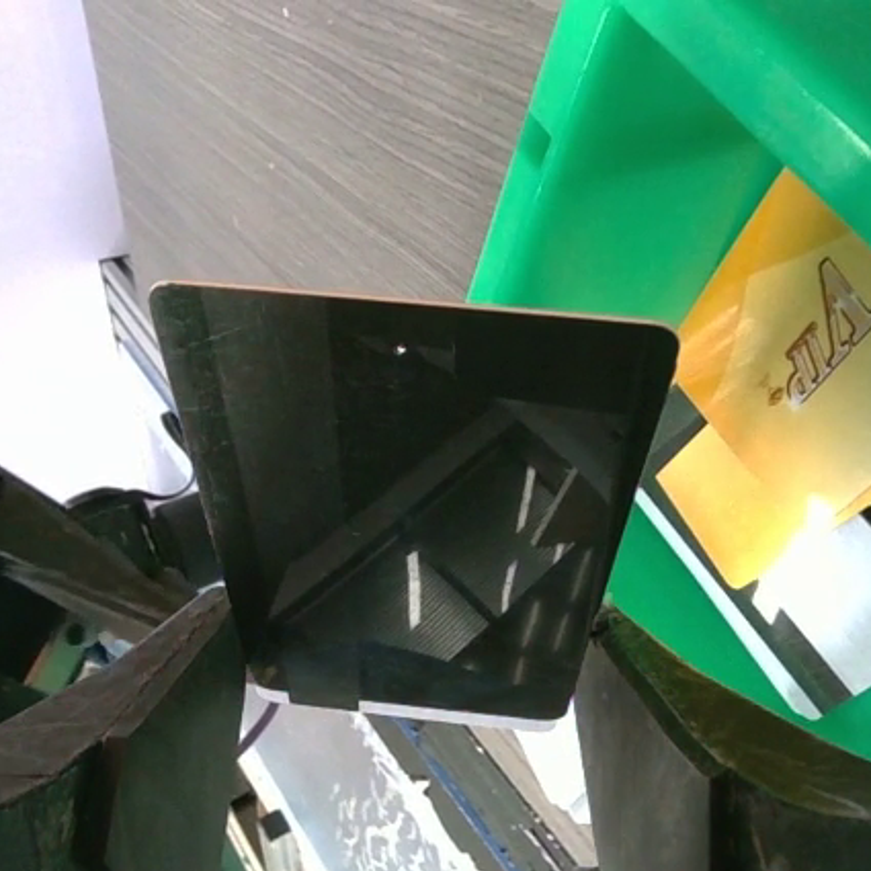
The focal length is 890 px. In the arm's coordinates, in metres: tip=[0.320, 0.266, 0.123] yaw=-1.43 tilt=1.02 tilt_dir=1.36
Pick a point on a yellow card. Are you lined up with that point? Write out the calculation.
Yellow card: pixel (831, 369)
Spot straight below the gripper: (414, 610)
Error right in the picture ≈ 0.010 m
Error up in the picture ≈ 0.025 m
Picture right, in the arm's axes = (cos(yaw), sin(yaw)) = (cos(-1.43), sin(-1.43)) = (0.140, -0.990)
Picture up, in the arm's axes = (-sin(yaw), cos(yaw)) = (0.990, 0.140)
Move = error right × picture right + error up × picture up = 0.010 × (0.140, -0.990) + 0.025 × (0.990, 0.140) = (0.026, -0.006) m
Goal = tip + move = (0.320, 0.266) + (0.026, -0.006) = (0.346, 0.260) m
Length of the move = √(0.026² + (-0.006)²) = 0.027 m
Lined up (within 0.02 m)? 0.027 ≥ 0.02, so no
